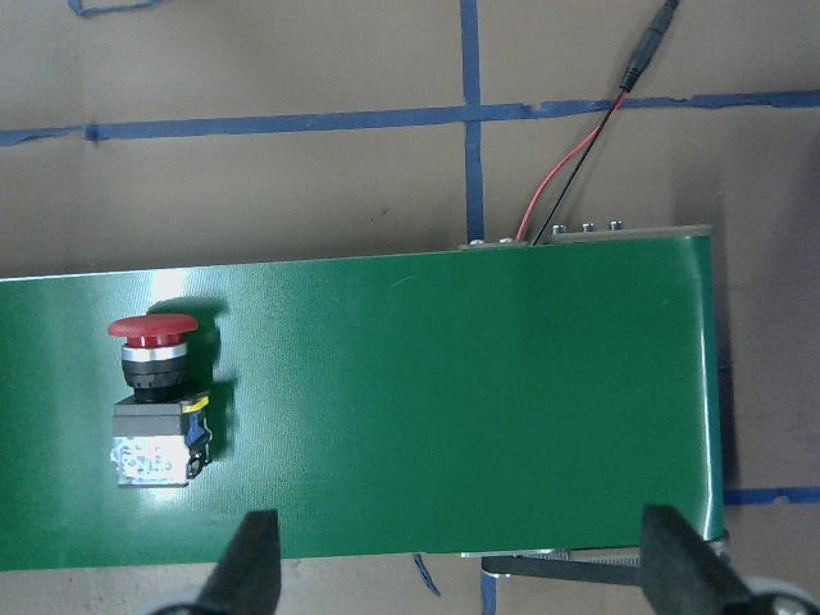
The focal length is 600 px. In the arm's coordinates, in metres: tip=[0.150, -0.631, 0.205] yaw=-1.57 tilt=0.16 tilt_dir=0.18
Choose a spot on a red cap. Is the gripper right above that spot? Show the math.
Red cap: pixel (155, 329)
Where the gripper would land: (445, 434)
Gap right in the image: about -0.137 m
Gap up in the image: about 0.055 m
Image right, in the arm's axes = (cos(yaw), sin(yaw)) = (cos(-1.57), sin(-1.57)) = (0.001, -1.000)
Image up, in the arm's axes = (-sin(yaw), cos(yaw)) = (1.000, 0.001)
Move = gap right * image right + gap up * image up = -0.137 * (0.001, -1.000) + 0.055 * (1.000, 0.001) = (0.055, 0.137) m
New position = tip + move = (0.150, -0.631) + (0.055, 0.137) = (0.205, -0.494) m
Length of the move = sqrt(0.055^2 + 0.137^2) = 0.148 m
Lined up (within 0.02 m)? 0.148 >= 0.02, so no
